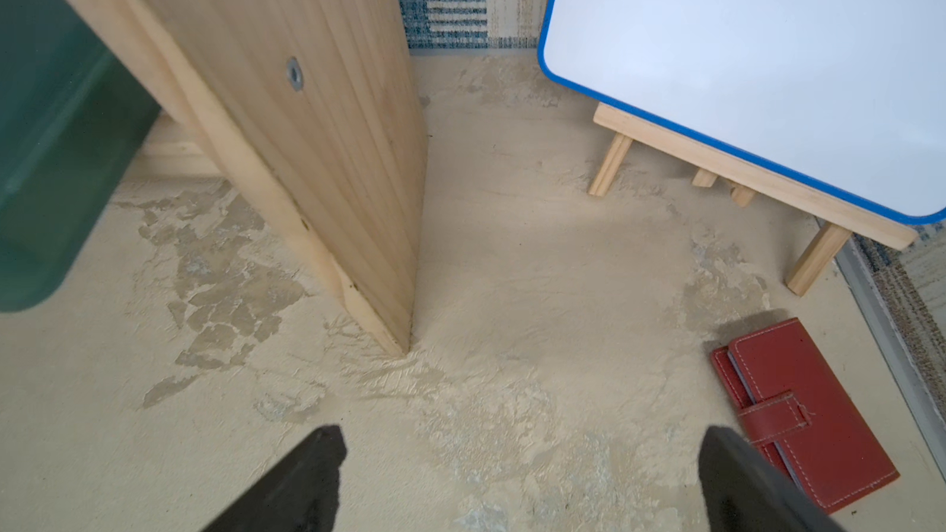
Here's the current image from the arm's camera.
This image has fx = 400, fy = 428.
the whiteboard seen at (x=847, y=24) left-right offset relative to the gripper (cm): 19 right
TCP approach distance the whiteboard (cm): 20
fingertips to the red wallet (cm): 26
wrist cam up-down from the tool axis to the whiteboard (cm): 8 up
